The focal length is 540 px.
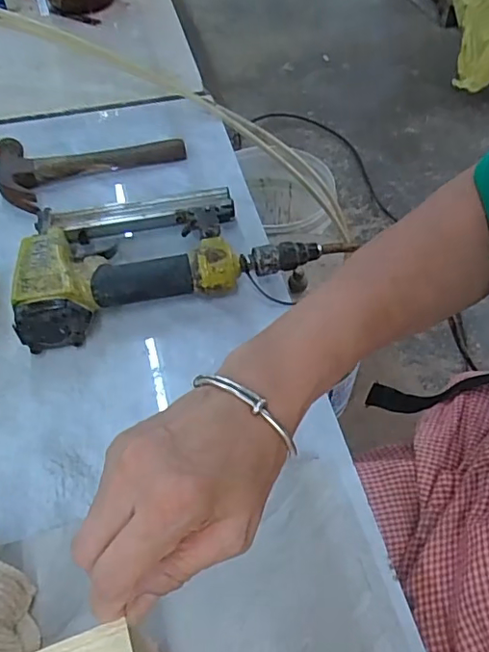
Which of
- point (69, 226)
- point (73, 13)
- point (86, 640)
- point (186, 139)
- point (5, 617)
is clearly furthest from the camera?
point (73, 13)

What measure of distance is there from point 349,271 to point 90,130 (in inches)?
18.96

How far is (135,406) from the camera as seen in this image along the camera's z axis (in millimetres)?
398

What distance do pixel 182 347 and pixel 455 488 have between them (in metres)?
0.230

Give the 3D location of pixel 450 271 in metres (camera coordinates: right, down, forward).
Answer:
(0.118, -0.030, 0.304)

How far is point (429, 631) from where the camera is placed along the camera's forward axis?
0.310 metres

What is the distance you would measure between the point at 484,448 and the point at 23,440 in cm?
32.5

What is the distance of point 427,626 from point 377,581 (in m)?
0.046

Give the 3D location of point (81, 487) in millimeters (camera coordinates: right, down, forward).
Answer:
(-109, 110, 359)

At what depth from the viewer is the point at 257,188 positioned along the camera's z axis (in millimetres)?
1386

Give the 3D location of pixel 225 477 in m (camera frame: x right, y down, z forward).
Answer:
(-0.007, 0.063, 0.217)

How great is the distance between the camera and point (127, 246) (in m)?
0.505

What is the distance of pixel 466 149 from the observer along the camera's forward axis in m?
1.770

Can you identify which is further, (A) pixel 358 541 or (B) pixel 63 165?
(B) pixel 63 165

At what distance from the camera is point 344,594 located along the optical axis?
0.298 metres

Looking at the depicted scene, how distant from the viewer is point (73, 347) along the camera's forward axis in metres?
0.431

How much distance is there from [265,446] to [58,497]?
19.3 centimetres

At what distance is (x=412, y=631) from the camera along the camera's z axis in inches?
11.43

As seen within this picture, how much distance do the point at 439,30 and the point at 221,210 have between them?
233.0 centimetres

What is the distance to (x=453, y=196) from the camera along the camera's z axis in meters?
0.314

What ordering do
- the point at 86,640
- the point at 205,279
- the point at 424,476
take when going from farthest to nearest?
1. the point at 205,279
2. the point at 424,476
3. the point at 86,640

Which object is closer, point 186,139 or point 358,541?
point 358,541

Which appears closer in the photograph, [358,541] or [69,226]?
[358,541]
